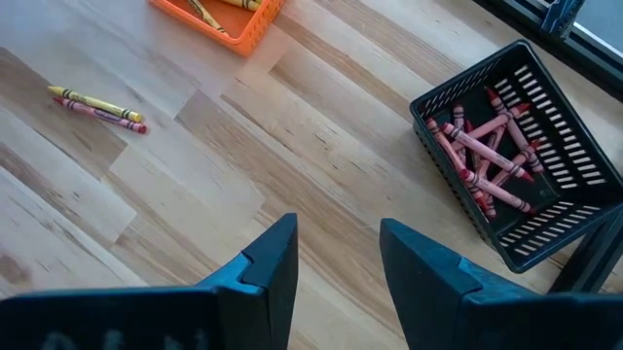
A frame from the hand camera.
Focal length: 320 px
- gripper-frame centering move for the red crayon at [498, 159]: right: 15cm, down: 3cm
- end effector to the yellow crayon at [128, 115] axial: 20cm
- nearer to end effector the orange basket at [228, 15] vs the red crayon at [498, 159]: the red crayon
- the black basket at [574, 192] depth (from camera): 28cm
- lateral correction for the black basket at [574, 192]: right
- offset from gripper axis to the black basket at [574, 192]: right: 22cm, down: 6cm
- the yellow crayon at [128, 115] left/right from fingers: left: 19cm
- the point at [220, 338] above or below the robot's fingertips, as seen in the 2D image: below
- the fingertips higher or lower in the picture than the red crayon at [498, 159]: lower
